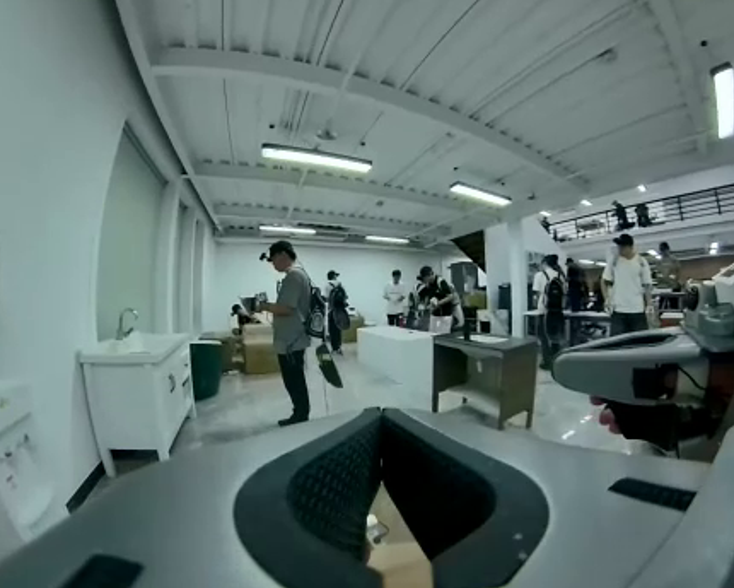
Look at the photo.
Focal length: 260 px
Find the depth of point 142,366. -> 4.1 feet
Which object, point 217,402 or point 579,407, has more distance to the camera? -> point 217,402
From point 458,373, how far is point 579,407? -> 4.4 feet
